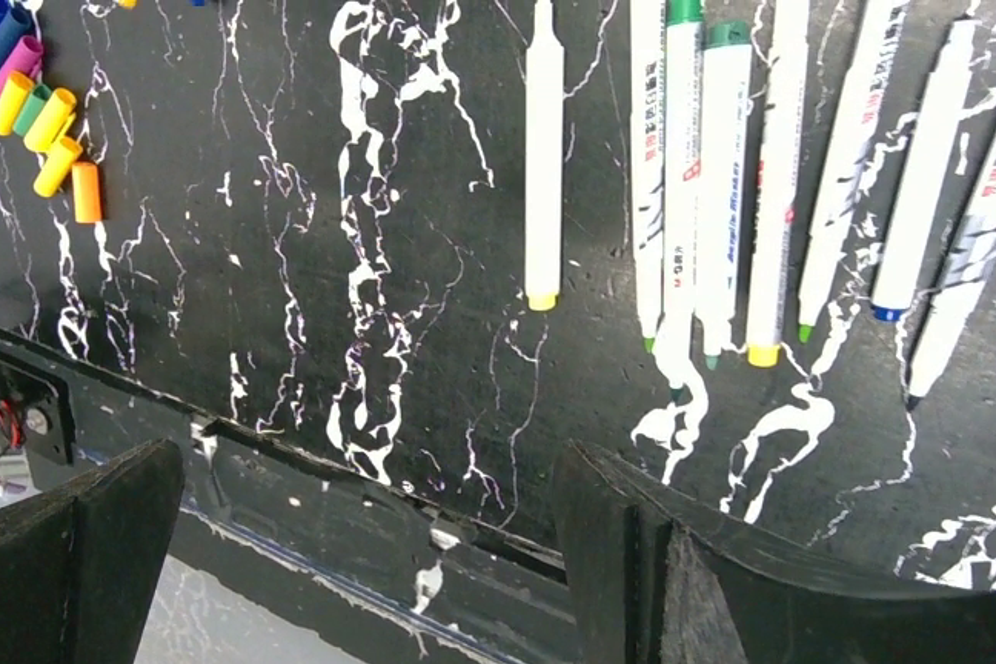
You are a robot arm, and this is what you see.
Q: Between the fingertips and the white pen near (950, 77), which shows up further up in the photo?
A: the white pen near (950, 77)
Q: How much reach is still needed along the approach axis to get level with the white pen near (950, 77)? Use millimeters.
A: 93 mm
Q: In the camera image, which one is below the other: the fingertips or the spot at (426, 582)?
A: the spot at (426, 582)
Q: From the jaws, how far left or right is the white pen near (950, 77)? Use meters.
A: 0.160 m to the right
